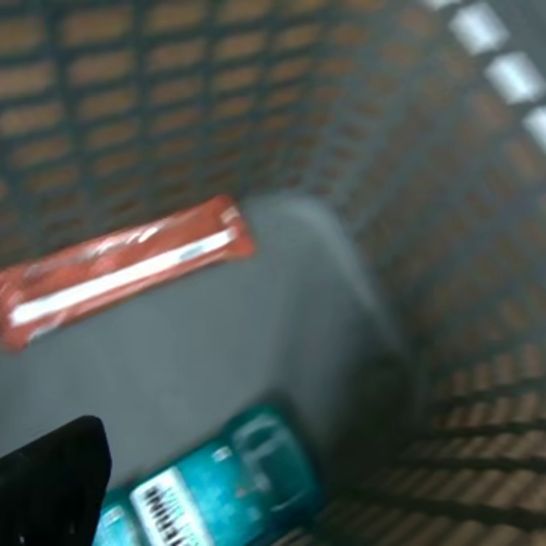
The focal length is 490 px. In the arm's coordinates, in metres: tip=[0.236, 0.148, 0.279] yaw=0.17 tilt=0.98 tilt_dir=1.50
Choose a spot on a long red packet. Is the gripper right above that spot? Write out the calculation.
Long red packet: pixel (35, 296)
Spot straight below the gripper: (205, 500)
Error right in the picture: about -0.120 m
Error up in the picture: about 0.116 m
Picture right, in the arm's axes = (cos(yaw), sin(yaw)) = (cos(0.17), sin(0.17)) = (0.986, 0.169)
Picture up, in the arm's axes = (-sin(yaw), cos(yaw)) = (-0.169, 0.986)
Move = error right * picture right + error up * picture up = -0.120 * (0.986, 0.169) + 0.116 * (-0.169, 0.986) = (-0.138, 0.094) m
Goal = tip + move = (0.236, 0.148) + (-0.138, 0.094) = (0.098, 0.242) m
Distance to move = sqrt((-0.138)^2 + 0.094^2) = 0.167 m
Lined up (within 0.02 m)? 0.167 >= 0.02, so no
